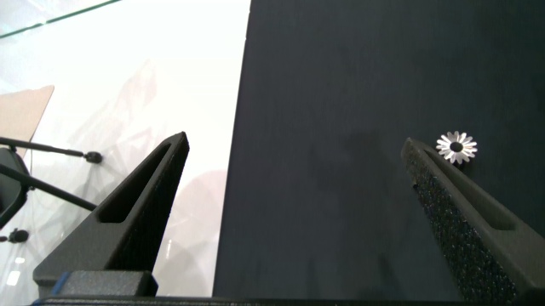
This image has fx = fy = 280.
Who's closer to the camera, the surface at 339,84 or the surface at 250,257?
the surface at 250,257

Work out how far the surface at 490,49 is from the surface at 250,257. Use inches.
20.8 inches

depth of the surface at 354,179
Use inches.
17.6 inches

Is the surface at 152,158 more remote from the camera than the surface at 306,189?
no

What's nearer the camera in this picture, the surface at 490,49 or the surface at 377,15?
the surface at 490,49

